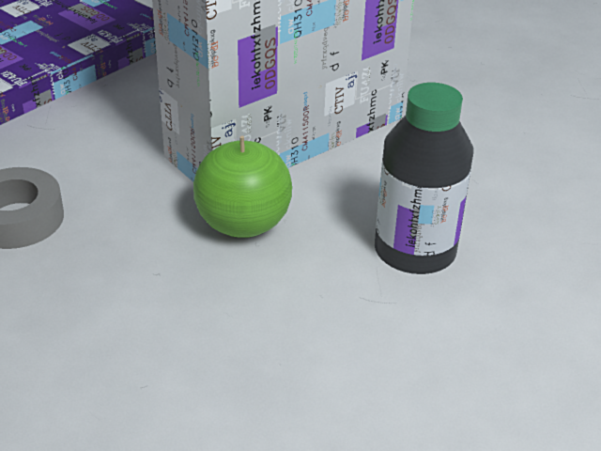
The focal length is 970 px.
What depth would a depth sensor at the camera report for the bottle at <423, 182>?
It's roughly 53.3 cm from the lens.
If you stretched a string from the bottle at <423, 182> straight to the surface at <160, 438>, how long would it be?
19.7 cm
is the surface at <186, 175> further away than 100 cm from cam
No
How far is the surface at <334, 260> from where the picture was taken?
I'd say 58.3 cm.
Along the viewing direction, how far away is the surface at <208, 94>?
Somewhere near 57.6 cm.
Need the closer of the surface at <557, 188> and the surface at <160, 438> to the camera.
That would be the surface at <160, 438>.
